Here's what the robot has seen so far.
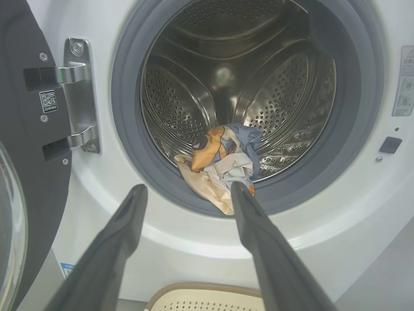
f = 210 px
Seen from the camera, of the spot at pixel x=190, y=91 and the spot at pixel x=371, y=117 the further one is the spot at pixel x=190, y=91.
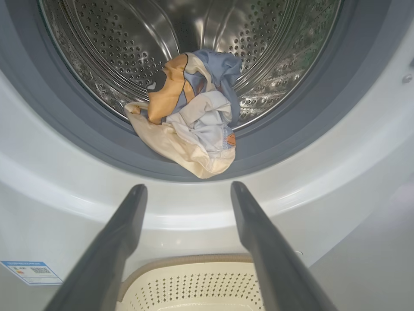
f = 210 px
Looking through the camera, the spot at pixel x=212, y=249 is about 331 millimetres away.
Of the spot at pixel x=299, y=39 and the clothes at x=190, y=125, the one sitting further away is the spot at pixel x=299, y=39.
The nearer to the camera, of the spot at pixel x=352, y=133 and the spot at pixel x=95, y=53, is the spot at pixel x=352, y=133.
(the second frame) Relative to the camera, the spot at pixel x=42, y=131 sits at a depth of 193 millimetres.
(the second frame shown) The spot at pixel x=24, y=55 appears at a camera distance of 149 millimetres.
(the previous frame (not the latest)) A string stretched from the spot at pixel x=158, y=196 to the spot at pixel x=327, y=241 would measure 287 millimetres.
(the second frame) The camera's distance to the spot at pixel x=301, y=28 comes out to 466 millimetres.
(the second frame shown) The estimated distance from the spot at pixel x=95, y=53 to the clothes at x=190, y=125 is 379 millimetres.
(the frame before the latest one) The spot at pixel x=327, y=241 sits 351 millimetres from the camera.
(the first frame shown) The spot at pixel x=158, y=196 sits 342 millimetres from the camera.
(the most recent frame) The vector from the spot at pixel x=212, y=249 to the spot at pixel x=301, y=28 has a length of 479 millimetres.
